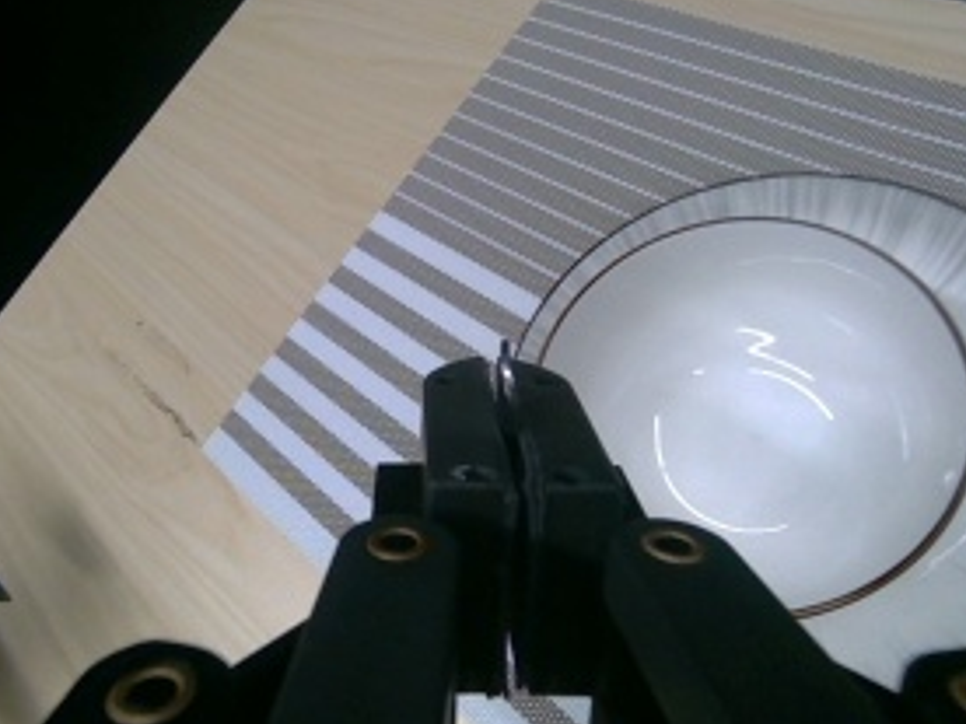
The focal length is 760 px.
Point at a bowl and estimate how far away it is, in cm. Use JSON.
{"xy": [792, 400], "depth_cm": 24.8}
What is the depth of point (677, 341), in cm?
24.9
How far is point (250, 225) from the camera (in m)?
0.425
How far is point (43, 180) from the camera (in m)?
0.558
